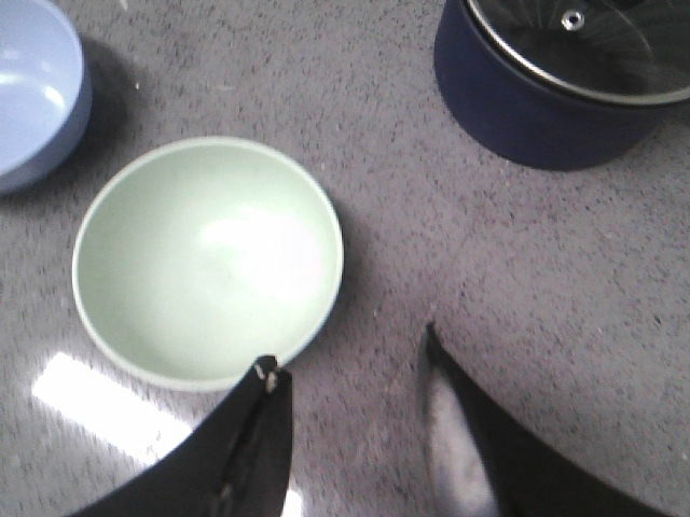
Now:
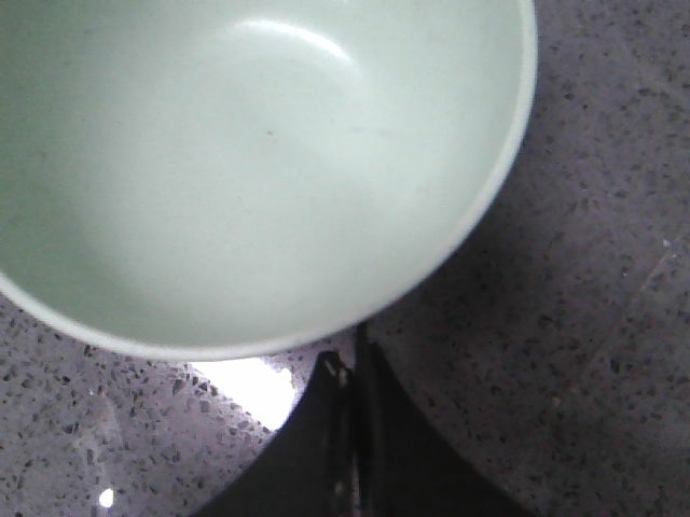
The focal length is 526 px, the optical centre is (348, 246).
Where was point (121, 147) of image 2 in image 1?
[156, 292]
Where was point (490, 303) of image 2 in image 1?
[353, 348]
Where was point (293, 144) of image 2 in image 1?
[247, 280]
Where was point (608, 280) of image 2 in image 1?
[406, 329]
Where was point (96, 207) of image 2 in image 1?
[151, 327]
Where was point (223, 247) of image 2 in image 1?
[216, 338]
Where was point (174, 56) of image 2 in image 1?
[177, 240]
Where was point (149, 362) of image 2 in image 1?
[183, 403]
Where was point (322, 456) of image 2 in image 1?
on the gripper
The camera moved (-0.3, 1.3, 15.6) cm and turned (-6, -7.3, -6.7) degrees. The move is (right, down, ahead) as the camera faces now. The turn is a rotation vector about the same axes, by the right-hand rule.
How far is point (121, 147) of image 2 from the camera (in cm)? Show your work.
Match in image 1: (156, 292)
Lens distortion: small
Without the rotation = (156, 292) rotated by (6, 7.3, 6.7) degrees = (228, 218)
Shift in x = 228 - 121 = 107 px
Pixels from centre = 228 - 348 = -120 px
Depth = (focal length * move right - pixels from centre * move ahead) / shift = (526 * (-0.3) - (-120) * 15.6) / 107 = (-157.8 - (-1872)) / 107 = 1714.2 / 107 = 16.0 cm
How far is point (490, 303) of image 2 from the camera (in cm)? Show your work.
Match in image 1: (353, 348)
Lens distortion: small
Without the rotation = (353, 348) rotated by (6, 7.3, 6.7) degrees = (411, 296)
Shift in x = 411 - 490 = -79 px
Pixels from centre = 411 - 348 = 63 px
Depth = (focal length * move right - pixels from centre * move ahead) / shift = (526 * (-0.3) - 63 * 15.6) / (-79) = (-157.8 - 982.8) / (-79) = -1140.6 / (-79) = 14.4 cm
